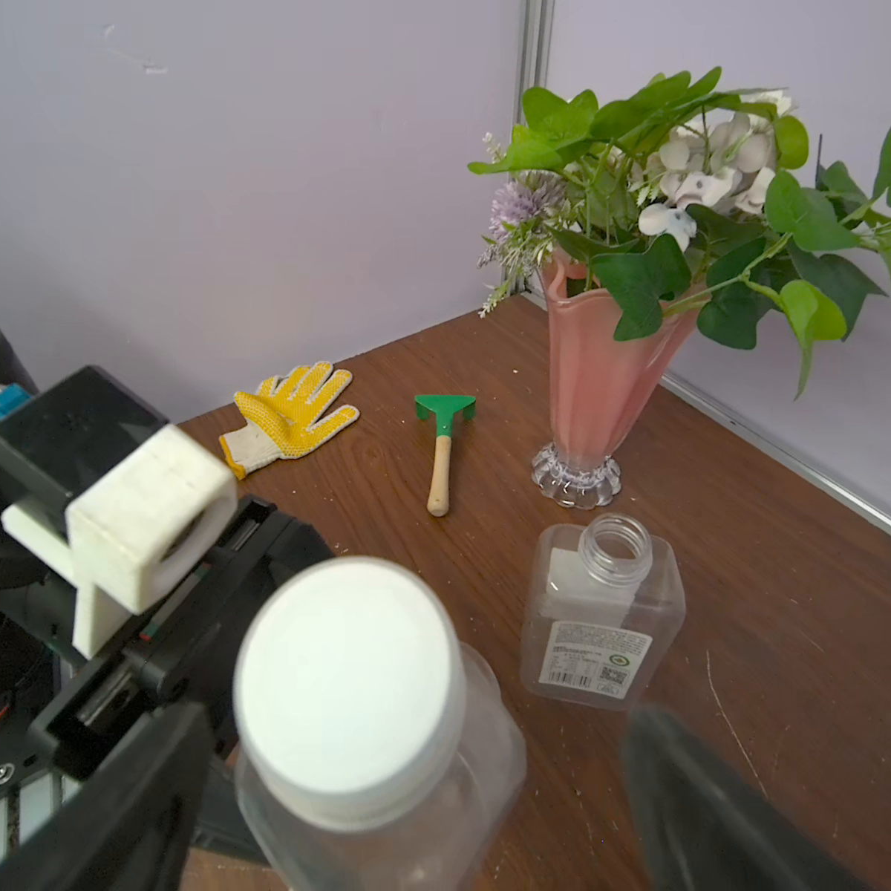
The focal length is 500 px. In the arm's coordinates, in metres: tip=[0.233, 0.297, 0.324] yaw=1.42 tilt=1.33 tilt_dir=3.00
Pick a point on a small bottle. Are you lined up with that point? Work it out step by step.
Small bottle: pixel (604, 620)
Spot straight below the gripper: (396, 734)
Offset right in the picture ≈ 0.121 m
Offset up in the picture ≈ 0.135 m
Picture right, in the arm's axes = (cos(yaw), sin(yaw)) = (cos(1.42), sin(1.42)) = (0.150, 0.989)
Picture up, in the arm's axes = (-sin(yaw), cos(yaw)) = (-0.989, 0.150)
Move = offset right · picture right + offset up · picture up = 0.121 · (0.150, 0.989) + 0.135 · (-0.989, 0.150) = (-0.115, 0.140) m
New position = tip + move = (0.233, 0.297) + (-0.115, 0.140) = (0.118, 0.437) m
Length of the move = √((-0.115)² + 0.140²) = 0.181 m
Lined up (within 0.02 m)? 0.181 ≥ 0.02, so no
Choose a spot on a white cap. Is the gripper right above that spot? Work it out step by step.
White cap: pixel (351, 663)
Spot straight below the gripper: (396, 734)
Offset right in the picture ≈ -0.005 m
Offset up in the picture ≈ -0.001 m
Picture right, in the arm's axes = (cos(yaw), sin(yaw)) = (cos(1.42), sin(1.42)) = (0.150, 0.989)
Picture up, in the arm's axes = (-sin(yaw), cos(yaw)) = (-0.989, 0.150)
Move = offset right · picture right + offset up · picture up = -0.005 · (0.150, 0.989) + (-0.001) · (-0.989, 0.150) = (0.000, -0.005) m
New position = tip + move = (0.233, 0.297) + (0.000, -0.005) = (0.233, 0.292) m
Length of the move = √(0.000² + (-0.005)²) = 0.005 m
Lined up (within 0.02 m)? 0.005 < 0.02, so yes
